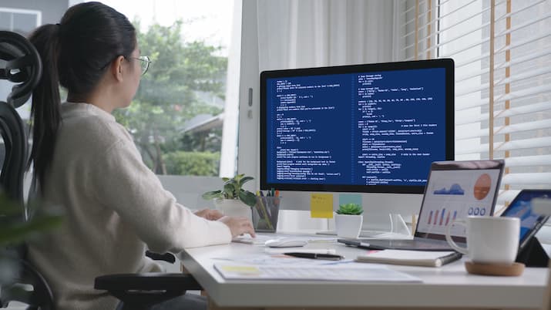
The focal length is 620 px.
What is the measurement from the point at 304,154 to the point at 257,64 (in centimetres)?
112

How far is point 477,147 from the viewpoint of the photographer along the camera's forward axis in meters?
2.26

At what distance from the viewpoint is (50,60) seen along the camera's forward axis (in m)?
1.41

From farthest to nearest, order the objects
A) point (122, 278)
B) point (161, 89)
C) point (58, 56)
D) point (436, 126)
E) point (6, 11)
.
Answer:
point (161, 89), point (6, 11), point (436, 126), point (58, 56), point (122, 278)

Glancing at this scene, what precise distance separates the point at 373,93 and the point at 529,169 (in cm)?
61

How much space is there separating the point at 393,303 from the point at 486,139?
1.62 metres

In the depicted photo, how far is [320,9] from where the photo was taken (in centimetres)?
295

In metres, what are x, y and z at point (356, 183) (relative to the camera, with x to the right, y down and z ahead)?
(0.25, 0.09, 1.93)

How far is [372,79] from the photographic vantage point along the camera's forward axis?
6.28 ft

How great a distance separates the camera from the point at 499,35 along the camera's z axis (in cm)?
208

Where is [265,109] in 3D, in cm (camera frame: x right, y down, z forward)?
(-3, -15, 206)

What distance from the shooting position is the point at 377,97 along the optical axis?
191cm

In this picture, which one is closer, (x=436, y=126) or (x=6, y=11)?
(x=436, y=126)

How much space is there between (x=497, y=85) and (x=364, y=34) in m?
0.97

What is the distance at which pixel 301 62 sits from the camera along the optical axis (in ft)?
9.62

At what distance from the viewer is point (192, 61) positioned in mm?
3770

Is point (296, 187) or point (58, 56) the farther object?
point (296, 187)

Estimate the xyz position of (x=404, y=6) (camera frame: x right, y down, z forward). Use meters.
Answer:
(0.62, -0.71, 2.95)

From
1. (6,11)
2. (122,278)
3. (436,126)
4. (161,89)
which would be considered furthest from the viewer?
(161,89)

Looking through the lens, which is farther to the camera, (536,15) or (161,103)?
(161,103)

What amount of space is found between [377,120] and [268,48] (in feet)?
3.74

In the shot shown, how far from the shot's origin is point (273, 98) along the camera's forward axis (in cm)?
206

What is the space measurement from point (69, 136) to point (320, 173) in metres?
0.87
